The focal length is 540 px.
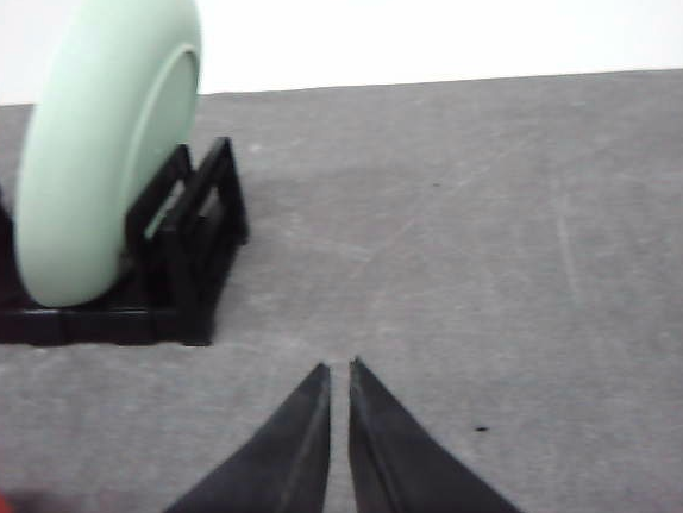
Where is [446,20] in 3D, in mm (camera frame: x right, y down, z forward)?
(129, -290, 663)

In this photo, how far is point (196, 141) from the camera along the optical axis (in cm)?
57.0

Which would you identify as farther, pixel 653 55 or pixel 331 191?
pixel 653 55

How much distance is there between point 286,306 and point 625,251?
225 millimetres

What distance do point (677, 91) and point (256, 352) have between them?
1.884 feet

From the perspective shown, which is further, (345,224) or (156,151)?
(345,224)

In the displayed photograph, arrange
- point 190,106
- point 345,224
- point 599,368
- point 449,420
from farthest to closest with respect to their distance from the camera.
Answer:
point 345,224 → point 190,106 → point 599,368 → point 449,420

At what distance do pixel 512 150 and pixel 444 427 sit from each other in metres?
0.326

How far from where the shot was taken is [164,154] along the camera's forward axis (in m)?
0.303

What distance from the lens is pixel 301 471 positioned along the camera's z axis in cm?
8.0

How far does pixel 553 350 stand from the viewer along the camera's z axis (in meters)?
0.287

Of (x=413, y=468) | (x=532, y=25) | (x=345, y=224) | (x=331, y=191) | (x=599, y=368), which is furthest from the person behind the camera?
(x=532, y=25)

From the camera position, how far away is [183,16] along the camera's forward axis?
10.74 inches

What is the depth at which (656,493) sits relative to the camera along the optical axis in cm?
21.8

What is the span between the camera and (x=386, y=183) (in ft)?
1.514

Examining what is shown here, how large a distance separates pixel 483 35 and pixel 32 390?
2.032 feet

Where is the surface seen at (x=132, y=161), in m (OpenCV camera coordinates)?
(-0.097, -0.044, 0.250)

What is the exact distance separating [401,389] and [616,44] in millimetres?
608

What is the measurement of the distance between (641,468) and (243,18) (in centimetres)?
63.1

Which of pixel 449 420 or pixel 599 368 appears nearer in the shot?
pixel 449 420

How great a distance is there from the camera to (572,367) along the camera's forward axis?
27.7 cm

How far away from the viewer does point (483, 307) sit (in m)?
0.319

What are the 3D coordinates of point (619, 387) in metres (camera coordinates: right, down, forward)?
(0.135, 0.064, 0.264)
